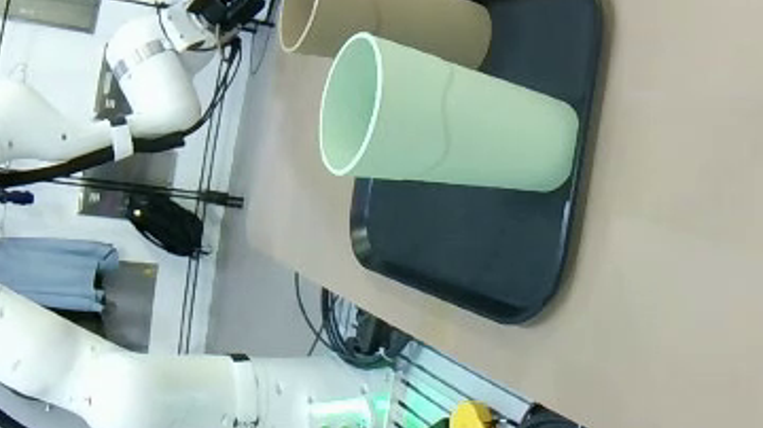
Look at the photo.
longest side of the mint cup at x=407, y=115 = 0.169 meters
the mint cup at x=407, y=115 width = 0.072 meters
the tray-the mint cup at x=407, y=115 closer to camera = the mint cup
